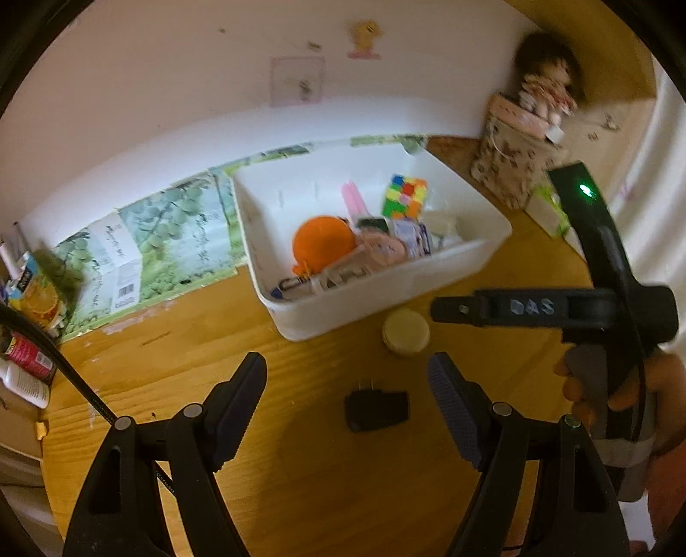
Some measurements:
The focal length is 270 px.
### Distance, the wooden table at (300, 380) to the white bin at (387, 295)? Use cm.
12.4

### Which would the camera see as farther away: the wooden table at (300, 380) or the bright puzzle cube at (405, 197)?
bright puzzle cube

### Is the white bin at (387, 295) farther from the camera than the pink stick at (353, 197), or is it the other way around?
pink stick

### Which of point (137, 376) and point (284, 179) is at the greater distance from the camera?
point (284, 179)

